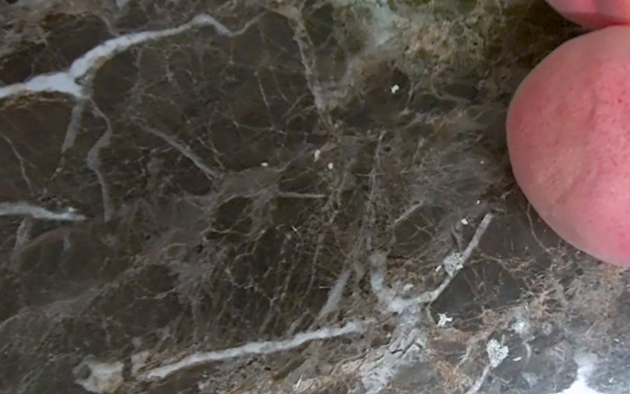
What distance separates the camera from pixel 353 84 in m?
0.211

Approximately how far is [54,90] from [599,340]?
0.760 feet

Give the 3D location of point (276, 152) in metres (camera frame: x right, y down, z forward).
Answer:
(-0.012, -0.016, 0.213)

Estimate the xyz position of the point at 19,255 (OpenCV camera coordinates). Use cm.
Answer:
(-10.2, 2.2, 22.2)

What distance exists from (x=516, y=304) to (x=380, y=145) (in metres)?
0.083

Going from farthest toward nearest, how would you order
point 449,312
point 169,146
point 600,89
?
point 169,146 > point 449,312 > point 600,89

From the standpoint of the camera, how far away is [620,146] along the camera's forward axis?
13.1 centimetres

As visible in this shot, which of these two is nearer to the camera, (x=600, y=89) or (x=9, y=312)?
(x=600, y=89)

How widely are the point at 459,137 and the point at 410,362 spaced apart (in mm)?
89

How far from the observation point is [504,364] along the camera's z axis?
192mm

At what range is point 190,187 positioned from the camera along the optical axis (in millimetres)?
216

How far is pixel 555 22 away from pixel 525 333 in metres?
0.124

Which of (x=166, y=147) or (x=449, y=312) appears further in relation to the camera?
(x=166, y=147)

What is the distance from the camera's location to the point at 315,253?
0.679 feet

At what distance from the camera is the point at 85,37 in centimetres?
22.6

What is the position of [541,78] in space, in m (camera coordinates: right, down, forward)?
(0.074, -0.037, 0.156)

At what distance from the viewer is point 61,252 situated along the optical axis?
22.0 cm

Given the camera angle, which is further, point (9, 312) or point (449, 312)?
point (9, 312)

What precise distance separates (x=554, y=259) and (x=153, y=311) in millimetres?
159

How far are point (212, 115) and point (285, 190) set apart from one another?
1.50 inches

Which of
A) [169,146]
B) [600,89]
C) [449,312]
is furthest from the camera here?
[169,146]

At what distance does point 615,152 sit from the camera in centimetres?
13.2

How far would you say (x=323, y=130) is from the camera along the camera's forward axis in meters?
0.211
